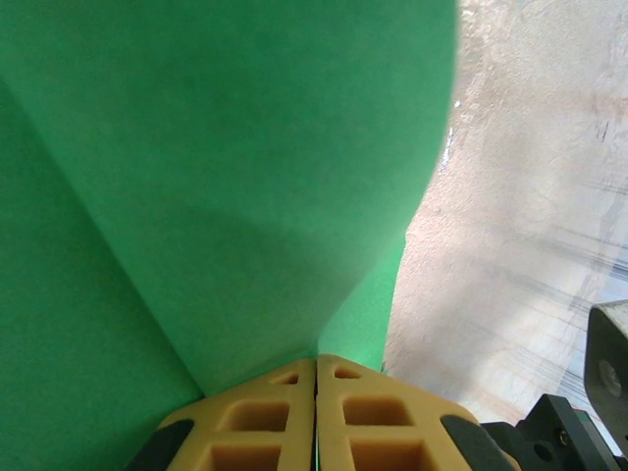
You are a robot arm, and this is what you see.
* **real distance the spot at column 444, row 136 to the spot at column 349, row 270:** 44 mm
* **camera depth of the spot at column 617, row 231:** 423 mm
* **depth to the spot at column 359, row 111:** 75 mm
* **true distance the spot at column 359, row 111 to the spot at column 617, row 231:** 483 mm
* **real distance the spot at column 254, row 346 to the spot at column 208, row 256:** 25 mm
